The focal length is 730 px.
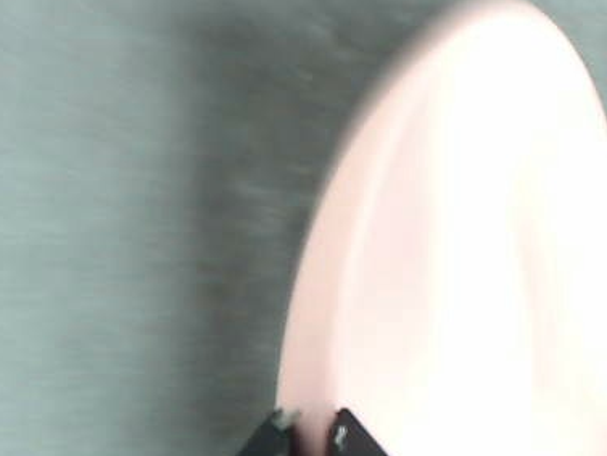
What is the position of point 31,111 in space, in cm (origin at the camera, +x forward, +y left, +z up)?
(30.5, 11.2, 4.7)

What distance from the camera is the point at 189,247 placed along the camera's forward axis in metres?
0.302

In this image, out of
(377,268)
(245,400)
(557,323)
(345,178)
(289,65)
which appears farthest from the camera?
(289,65)

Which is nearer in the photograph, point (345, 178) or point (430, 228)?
point (345, 178)

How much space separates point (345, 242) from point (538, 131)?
11.5 cm

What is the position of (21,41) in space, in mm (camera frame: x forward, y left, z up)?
(310, 117, 77)

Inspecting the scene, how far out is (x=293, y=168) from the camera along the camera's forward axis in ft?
1.028

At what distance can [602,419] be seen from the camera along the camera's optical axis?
229 mm

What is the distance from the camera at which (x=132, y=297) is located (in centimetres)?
29.5

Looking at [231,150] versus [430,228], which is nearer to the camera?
[430,228]

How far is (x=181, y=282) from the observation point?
0.979ft

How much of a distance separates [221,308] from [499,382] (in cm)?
12.7

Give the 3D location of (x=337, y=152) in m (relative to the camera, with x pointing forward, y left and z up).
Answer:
(0.317, -0.015, 0.033)

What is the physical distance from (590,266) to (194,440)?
16.2cm

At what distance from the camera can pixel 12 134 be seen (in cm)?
30.2

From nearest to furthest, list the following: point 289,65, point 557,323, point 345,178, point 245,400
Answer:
point 345,178 < point 557,323 < point 245,400 < point 289,65

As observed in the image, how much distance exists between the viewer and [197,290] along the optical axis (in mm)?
298

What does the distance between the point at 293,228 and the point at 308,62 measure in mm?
74

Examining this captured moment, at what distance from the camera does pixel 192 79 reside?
1.035 ft

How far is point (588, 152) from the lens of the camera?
9.19 inches

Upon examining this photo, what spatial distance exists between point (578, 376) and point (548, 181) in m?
0.062

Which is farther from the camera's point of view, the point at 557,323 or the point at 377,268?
the point at 557,323

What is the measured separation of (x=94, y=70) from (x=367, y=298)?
0.664 ft
